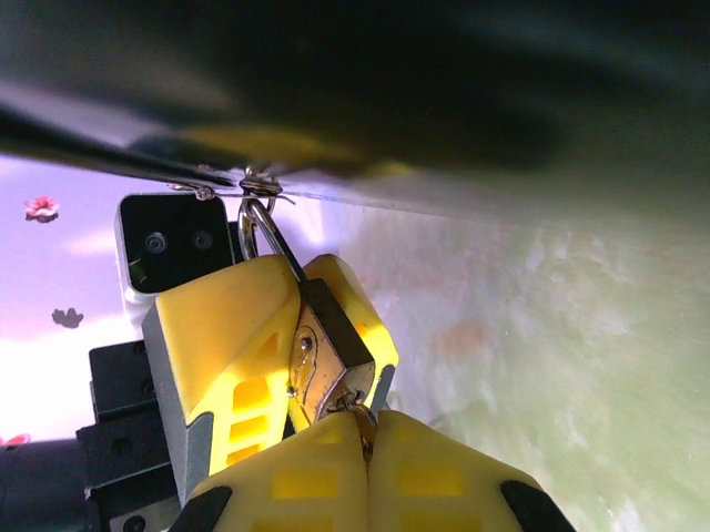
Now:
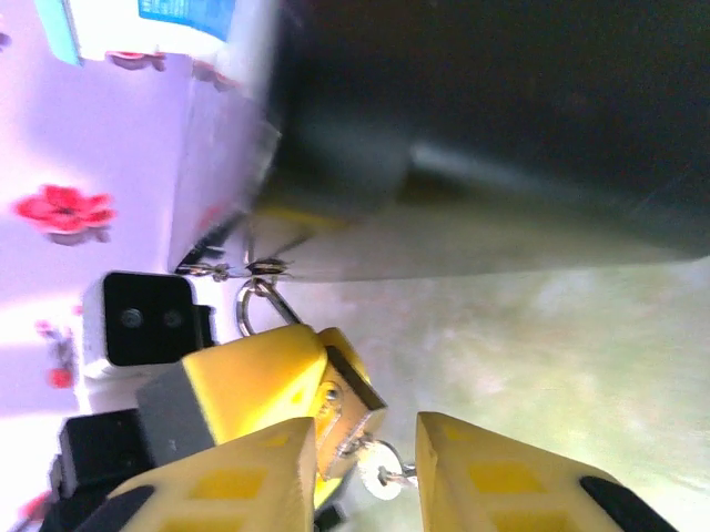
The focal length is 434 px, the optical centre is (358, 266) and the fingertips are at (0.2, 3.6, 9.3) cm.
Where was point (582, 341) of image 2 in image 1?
out of view
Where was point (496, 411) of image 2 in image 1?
[617, 358]
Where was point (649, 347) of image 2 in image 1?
out of view
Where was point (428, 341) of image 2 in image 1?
[533, 260]
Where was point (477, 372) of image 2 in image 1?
[595, 306]
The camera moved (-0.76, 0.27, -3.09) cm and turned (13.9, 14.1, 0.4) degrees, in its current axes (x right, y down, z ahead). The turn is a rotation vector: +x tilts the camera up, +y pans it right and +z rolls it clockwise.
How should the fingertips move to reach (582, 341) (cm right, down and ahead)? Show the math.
Match in image 1: out of view, so can't triangulate
Estimated depth ≈ 12.2 cm
Right of the camera = (x − centre x) × depth ÷ focal length = (582 − 358) × 12.2 ÷ 434 = 6.3 cm
Down from the camera = (y − centre y) × depth ÷ focal length = (341 − 266) × 12.2 ÷ 434 = 2.1 cm
Offset = (right, down, depth) − fingertips = (6.3, 2.1, 12.2) − (0.2, 3.6, 9.3) = (6.1, -1.5, 2.9) cm
Between the fingers? no
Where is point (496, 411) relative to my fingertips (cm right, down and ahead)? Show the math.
Match in image 1: (617, 358)
Lens distortion: small
With the camera's turn undone = (617, 358) rotated by (-13.9, -14.1, -0.4) degrees = (503, 458)
Parallax in y = 458 − 411 = 47 px
Pixels from centre = 458 − 266 = 192 px
Depth = (focal length × move down − pixels from centre × move ahead) ÷ parallax = (434 × 0.27 − 192 × (-3.09)) ÷ 47 = (117.18 − (-593.28)) ÷ 47 = 710.46 ÷ 47 = 15.1 cm
Right of the camera = (x − centre x) × depth ÷ focal length = (496 − 358) × 15.1 ÷ 434 = 4.8 cm
Down from the camera = (y − centre y) × depth ÷ focal length = (411 − 266) × 15.1 ÷ 434 = 5.0 cm
Offset = (right, down, depth) − fingertips = (4.8, 5.0, 15.1) − (0.2, 3.6, 9.3) = (4.6, 1.4, 5.8) cm
Between the fingers? no
